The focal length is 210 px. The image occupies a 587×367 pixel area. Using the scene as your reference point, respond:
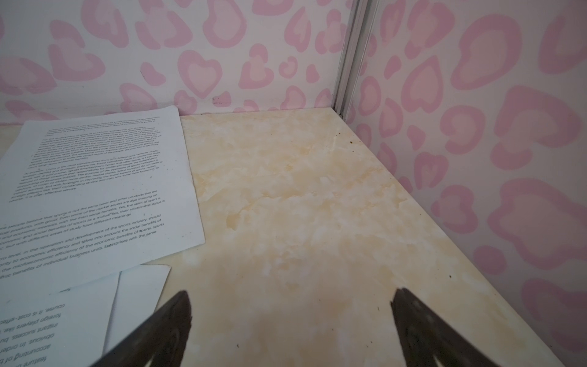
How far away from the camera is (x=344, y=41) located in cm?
41.4

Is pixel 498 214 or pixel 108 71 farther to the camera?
pixel 108 71

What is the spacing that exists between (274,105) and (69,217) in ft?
1.197

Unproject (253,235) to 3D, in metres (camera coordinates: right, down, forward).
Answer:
(-0.041, 0.052, 0.219)

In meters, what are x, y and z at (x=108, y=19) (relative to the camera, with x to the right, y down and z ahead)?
(-0.267, -0.225, 0.298)

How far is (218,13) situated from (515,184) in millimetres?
462

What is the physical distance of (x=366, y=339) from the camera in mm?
165

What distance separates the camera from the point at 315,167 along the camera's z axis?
1.018 feet

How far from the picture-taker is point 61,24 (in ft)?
0.942

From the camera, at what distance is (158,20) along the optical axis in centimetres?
31.5

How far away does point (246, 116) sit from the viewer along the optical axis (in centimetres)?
39.7

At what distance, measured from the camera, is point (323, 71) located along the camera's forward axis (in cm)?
44.0

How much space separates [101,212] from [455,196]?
444 mm

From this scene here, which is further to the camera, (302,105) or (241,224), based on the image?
(302,105)

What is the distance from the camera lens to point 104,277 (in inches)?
6.95

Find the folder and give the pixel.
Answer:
[95,190]

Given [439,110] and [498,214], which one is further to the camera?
[439,110]

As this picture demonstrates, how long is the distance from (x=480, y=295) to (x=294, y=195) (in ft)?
0.694
